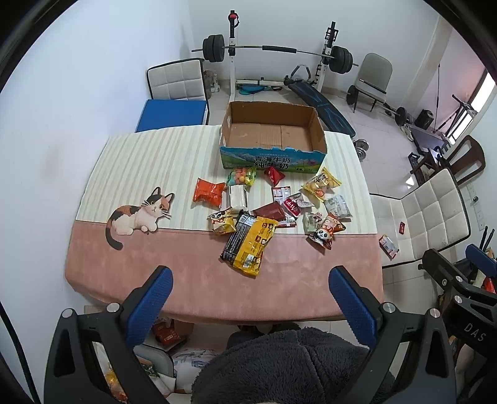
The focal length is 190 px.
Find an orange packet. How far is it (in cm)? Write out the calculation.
Position in the image: (207, 193)
Endpoints: (194, 189), (222, 196)
Span in pixels = sqrt((222 - 194)**2 + (196 - 189)**2) = 29 px
Actual span ~ 9.1 cm
Depth = focal length * actual span / span in pixels = 190 * 9.1 / 29 = 59.6 cm
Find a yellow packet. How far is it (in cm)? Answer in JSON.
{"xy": [320, 183], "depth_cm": 58.4}
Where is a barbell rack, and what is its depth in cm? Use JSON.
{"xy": [279, 49], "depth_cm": 131.2}
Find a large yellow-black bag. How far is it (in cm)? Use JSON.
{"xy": [250, 241], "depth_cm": 51.4}
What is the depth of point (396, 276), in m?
1.146
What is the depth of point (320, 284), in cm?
47.0
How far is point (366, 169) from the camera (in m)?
1.496
